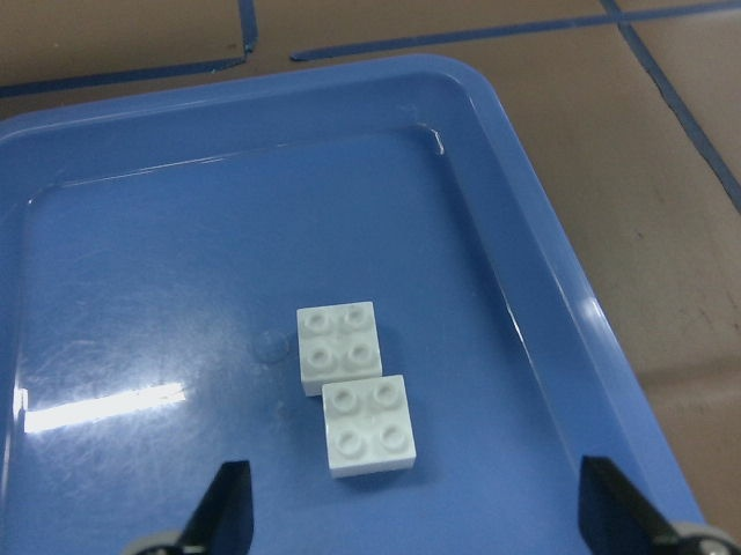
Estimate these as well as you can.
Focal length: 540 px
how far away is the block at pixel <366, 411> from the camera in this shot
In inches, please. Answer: About 7.9 inches.
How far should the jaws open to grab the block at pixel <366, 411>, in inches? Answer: About 1.2 inches.
